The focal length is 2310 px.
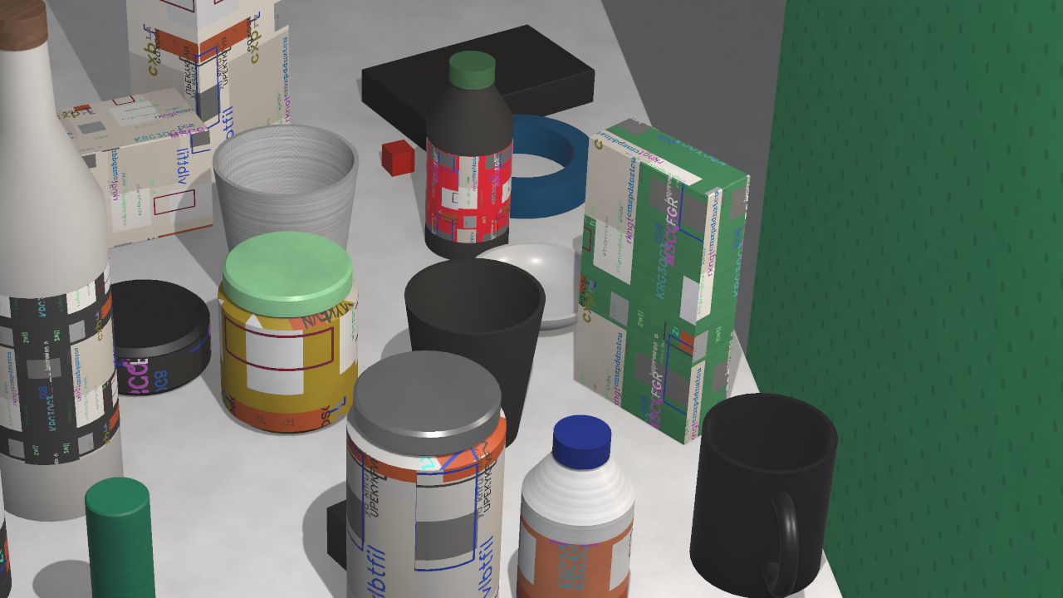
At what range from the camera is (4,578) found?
122.6 cm

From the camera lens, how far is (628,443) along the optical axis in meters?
1.38

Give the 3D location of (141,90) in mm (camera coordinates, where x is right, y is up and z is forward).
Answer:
(-271, 145, 1603)

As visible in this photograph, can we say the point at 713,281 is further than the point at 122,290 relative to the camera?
No

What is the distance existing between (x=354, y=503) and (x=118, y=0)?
790mm

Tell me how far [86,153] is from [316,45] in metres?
0.35

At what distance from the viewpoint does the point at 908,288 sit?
2.16 metres

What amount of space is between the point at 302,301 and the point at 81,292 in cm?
14.4

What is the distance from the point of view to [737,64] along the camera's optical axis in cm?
377.6

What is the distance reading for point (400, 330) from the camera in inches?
58.11

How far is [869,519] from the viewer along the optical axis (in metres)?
2.31

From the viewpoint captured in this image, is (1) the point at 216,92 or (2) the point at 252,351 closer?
(2) the point at 252,351

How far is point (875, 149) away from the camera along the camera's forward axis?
2235 millimetres

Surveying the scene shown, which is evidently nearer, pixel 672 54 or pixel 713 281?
pixel 713 281

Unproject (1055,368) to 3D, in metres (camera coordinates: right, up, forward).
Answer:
(0.409, -0.054, 1.801)

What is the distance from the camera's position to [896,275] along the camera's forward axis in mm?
2190

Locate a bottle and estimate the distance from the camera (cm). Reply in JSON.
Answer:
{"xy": [575, 517], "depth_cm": 118.0}

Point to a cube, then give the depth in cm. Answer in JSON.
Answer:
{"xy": [398, 158], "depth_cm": 163.3}

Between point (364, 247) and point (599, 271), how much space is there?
235 mm
